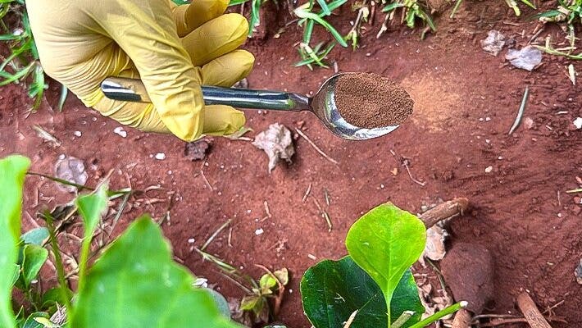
**How far off is the wooden stick at pixel (444, 211) from whoever took this picture? (Unit: cm) Answer in JSON.**
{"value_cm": 39.1}

**I'd like the distance from the camera to the brown powder in spoon at pixel (371, 101). (Unit: cm) Answer in JSON.**
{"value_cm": 40.3}

**does the metal spoon at pixel (263, 102) exceed 16 cm in distance from the camera
Answer in JSON.**
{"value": true}

**From the camera, how far is the spot at (526, 64)? (Unit: cm) Answer in JSON.**
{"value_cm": 43.0}

**How far into the scene is the spot at (202, 240), counting from the camera? (Unit: cm) Answer in JSON.**
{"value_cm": 44.9}

**Does the spot at (449, 170) sit beyond the 87 cm mark from the camera? Answer in JSON.**
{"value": false}

**If I'm looking through this camera, how far away is the spot at (416, 126)? (Unit: cm) Answer in JSON.**
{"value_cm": 43.7}

